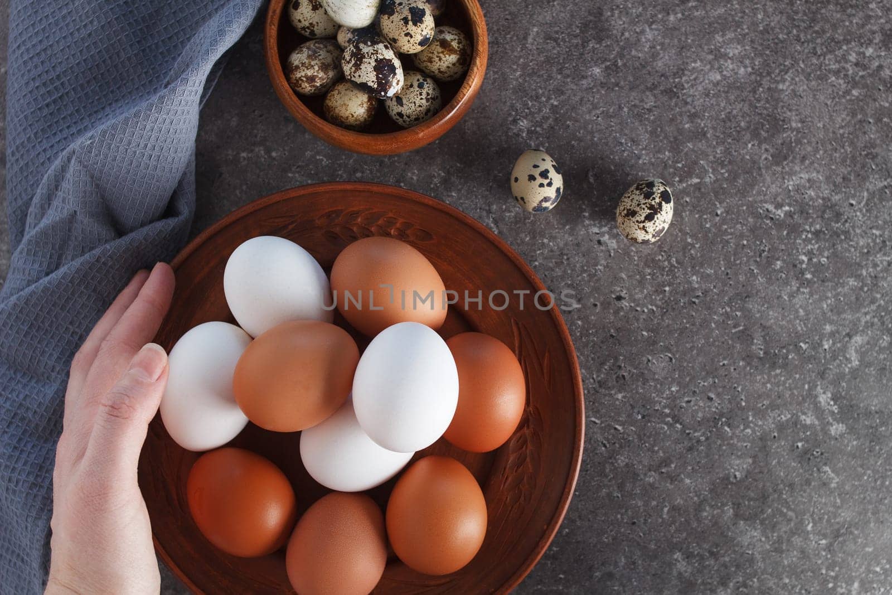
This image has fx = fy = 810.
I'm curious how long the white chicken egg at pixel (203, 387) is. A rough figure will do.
2 inches
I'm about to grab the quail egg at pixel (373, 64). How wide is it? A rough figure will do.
1 inch
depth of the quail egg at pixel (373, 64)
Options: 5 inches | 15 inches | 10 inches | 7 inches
15 inches
